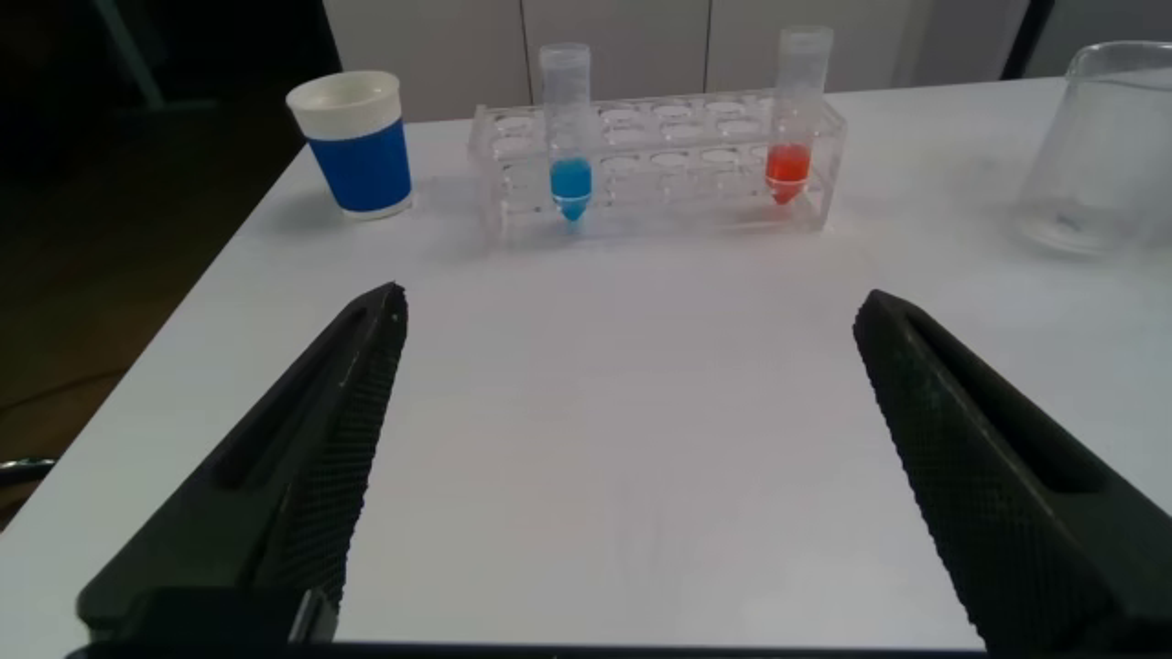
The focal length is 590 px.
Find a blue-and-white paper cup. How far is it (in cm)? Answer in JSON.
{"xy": [348, 108], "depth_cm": 39.3}
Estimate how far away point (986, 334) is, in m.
0.321
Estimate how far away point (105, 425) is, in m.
0.310
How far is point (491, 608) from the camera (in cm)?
22.4
